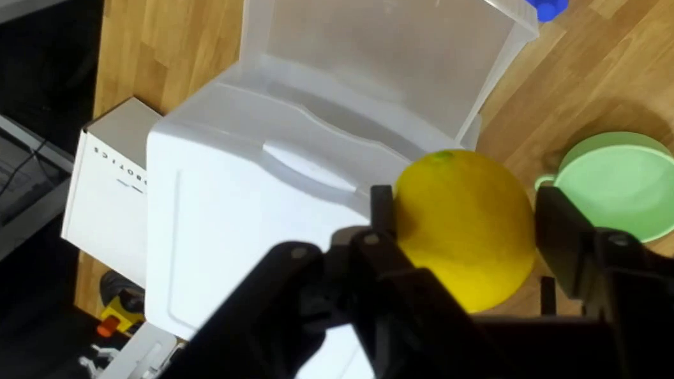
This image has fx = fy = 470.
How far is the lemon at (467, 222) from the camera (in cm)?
16.8
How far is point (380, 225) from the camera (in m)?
0.135
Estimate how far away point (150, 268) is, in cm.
52.3
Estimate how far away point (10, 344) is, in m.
1.974
